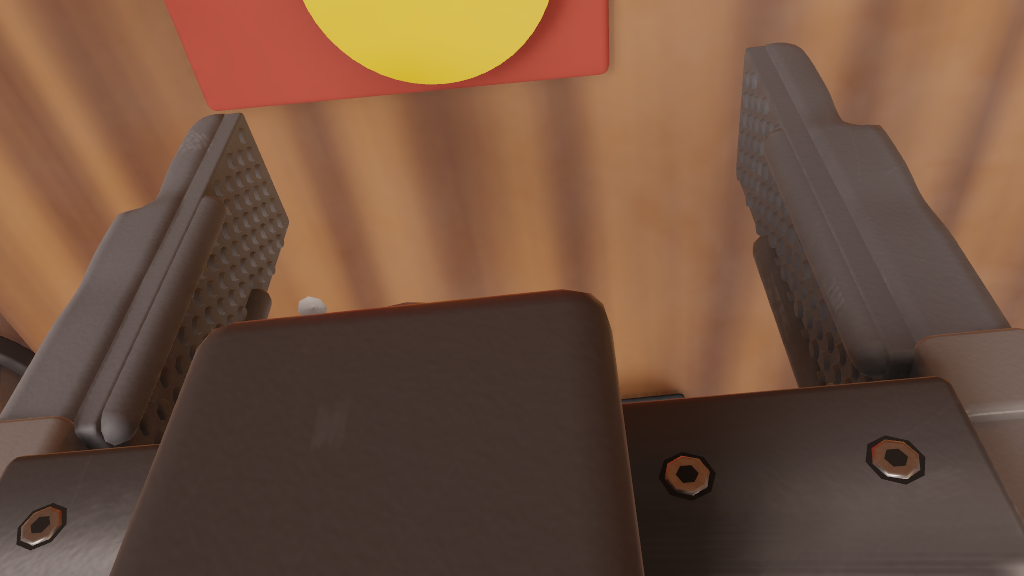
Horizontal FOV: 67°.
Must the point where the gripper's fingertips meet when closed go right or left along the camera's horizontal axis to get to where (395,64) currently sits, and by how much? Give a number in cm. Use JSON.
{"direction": "left", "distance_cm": 2.6}

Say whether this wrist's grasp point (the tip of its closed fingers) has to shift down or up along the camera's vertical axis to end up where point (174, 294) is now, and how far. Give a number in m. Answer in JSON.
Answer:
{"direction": "down", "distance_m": 0.030}

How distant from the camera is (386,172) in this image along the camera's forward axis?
0.764 ft

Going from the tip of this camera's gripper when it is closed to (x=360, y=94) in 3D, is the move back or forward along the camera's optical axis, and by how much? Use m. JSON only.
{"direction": "forward", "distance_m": 0.054}

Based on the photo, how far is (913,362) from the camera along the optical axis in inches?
3.47

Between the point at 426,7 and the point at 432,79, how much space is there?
0.74 inches

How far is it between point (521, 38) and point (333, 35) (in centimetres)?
4.6

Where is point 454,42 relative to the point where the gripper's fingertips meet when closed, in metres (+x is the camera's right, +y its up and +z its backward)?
(-0.011, 0.031, -0.035)

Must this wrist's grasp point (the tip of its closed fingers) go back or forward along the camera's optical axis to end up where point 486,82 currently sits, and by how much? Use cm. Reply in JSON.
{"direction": "forward", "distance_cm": 5.2}

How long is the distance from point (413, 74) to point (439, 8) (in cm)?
1.9

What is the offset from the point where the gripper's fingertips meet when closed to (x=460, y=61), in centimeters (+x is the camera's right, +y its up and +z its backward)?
(-1.0, 2.7, -3.8)

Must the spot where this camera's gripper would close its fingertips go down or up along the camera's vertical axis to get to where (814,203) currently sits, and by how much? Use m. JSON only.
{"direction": "down", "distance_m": 0.018}

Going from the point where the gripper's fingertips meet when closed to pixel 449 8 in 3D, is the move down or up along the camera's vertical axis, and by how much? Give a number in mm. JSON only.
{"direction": "up", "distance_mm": 37}

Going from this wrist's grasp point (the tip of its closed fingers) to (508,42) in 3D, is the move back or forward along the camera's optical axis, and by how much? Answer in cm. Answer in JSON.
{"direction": "forward", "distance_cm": 3.5}

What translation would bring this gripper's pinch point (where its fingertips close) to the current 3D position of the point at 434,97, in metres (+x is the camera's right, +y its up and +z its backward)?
(-0.019, 0.024, -0.060)

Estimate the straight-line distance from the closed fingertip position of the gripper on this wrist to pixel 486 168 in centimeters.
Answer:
7.7

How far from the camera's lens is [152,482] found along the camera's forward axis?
4.9 centimetres

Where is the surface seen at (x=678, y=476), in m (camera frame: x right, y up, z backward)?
(0.015, -0.017, -0.068)

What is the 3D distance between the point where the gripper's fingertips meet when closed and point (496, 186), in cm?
8.1

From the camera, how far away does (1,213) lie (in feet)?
0.793
